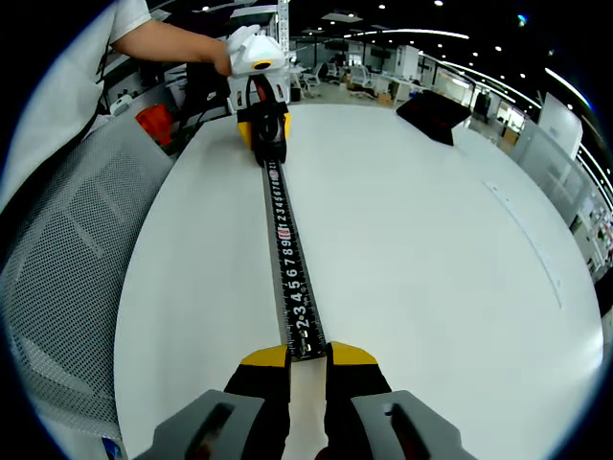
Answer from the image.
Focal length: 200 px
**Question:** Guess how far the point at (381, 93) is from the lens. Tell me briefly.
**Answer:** The camera is separated from the point at (381, 93) by 3351 millimeters.

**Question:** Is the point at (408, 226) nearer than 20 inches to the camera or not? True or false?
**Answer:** true

